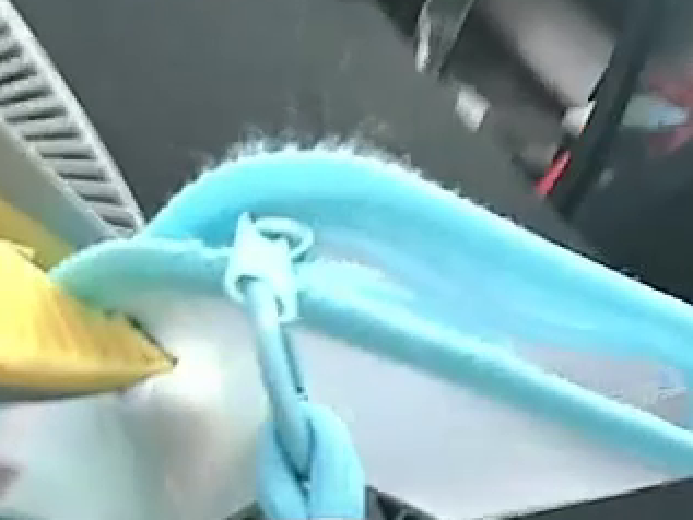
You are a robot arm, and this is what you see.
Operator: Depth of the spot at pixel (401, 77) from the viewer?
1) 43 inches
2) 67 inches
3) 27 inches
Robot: 3) 27 inches
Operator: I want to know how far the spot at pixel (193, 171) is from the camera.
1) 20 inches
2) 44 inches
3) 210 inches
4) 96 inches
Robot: 1) 20 inches
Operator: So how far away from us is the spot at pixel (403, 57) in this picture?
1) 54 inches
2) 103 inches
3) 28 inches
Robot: 3) 28 inches
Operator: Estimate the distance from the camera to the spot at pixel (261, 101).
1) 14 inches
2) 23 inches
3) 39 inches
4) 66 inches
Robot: 2) 23 inches
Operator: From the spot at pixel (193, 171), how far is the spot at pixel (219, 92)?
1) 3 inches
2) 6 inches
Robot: 1) 3 inches
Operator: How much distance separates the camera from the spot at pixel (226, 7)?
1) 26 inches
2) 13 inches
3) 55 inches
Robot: 1) 26 inches
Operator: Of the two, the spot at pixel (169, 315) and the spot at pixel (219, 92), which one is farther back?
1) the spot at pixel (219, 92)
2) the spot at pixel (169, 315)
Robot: 1) the spot at pixel (219, 92)
